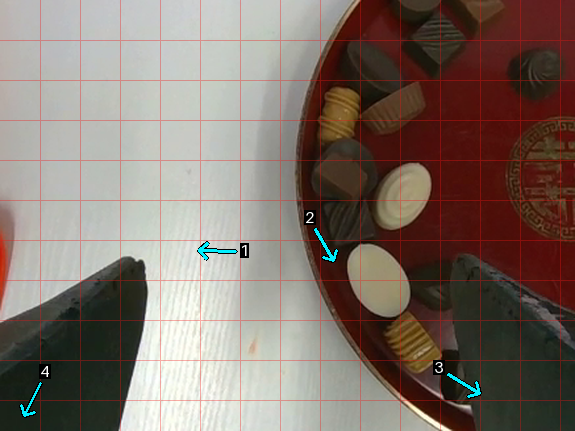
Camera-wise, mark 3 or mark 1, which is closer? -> Mark 3, it seems.
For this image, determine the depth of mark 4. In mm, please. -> Depth: 85mm.
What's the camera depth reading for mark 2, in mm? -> Roughly 299mm.
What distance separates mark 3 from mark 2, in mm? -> Approximately 177mm.
